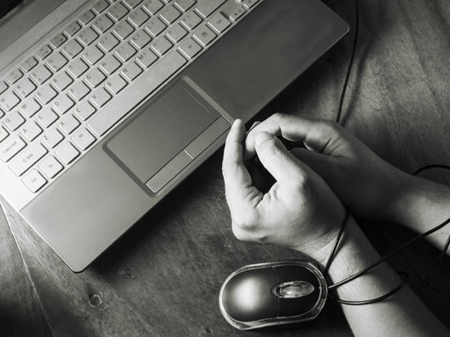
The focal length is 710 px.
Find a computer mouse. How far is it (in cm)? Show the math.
Location: (272, 294)
Edge pixels: (219, 303), (326, 286)
Span in the image = √((326 − 219)² + (303 − 286)²) = 108 px
Physical span ≈ 9.3 cm
Depth = focal length × physical span / span in the image = 710 × 9.3 / 108 = 61.1 cm
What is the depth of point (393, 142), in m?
0.683
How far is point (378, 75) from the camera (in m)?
0.705
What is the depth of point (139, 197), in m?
0.635
